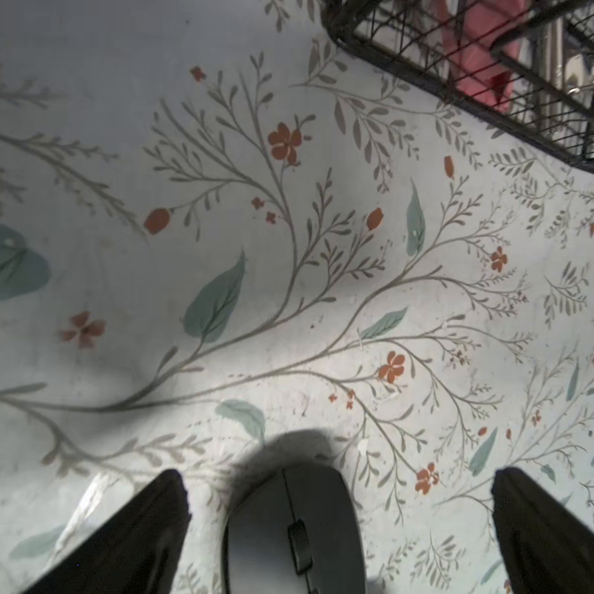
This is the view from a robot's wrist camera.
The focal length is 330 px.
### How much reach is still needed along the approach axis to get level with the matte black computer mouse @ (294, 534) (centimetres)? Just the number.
1.2

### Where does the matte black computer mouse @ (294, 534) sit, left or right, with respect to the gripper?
left

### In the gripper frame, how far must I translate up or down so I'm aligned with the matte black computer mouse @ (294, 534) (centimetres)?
4.4 down

